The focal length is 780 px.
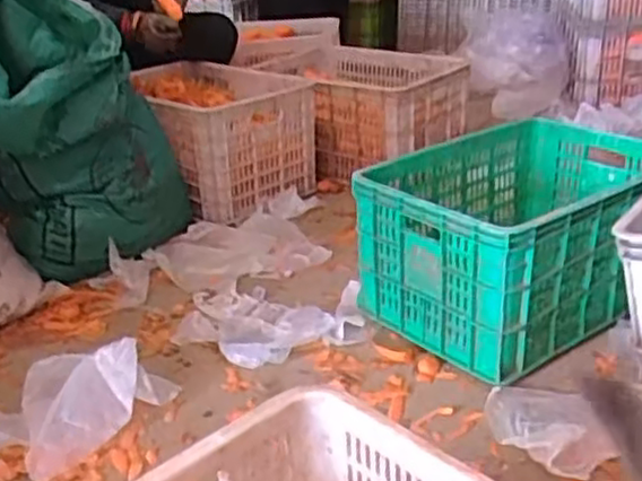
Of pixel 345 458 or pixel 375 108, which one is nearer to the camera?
pixel 345 458

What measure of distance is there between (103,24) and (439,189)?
0.713 m

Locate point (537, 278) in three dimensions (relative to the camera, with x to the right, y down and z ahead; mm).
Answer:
(310, 54, 1123)

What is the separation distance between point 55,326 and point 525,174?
0.931m

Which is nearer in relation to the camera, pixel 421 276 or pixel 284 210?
pixel 421 276

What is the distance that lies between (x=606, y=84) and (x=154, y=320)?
1.679 metres

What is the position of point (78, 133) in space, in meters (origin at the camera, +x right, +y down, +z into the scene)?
(-0.449, -0.198, 1.452)

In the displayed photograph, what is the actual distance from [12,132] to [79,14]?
0.350 m

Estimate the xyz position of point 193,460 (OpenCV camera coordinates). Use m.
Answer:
(-0.111, 0.192, 0.680)

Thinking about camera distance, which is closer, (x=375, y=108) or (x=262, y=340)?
(x=262, y=340)

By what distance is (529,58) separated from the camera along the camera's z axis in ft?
8.633

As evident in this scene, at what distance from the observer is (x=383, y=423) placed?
69.9 centimetres

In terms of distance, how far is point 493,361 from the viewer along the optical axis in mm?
1147

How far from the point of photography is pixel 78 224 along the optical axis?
4.903ft

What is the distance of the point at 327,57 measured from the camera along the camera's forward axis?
2280mm

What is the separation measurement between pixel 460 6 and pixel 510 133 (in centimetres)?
143.7

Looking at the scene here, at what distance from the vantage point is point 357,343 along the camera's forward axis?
4.205ft

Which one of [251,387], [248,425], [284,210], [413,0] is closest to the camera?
[248,425]

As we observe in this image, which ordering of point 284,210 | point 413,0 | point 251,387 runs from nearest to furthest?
point 251,387 → point 284,210 → point 413,0

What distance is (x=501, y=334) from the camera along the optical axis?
1.126 metres

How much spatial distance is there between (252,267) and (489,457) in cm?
67.8

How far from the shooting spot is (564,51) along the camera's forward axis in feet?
8.484

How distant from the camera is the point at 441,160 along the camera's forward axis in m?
1.444
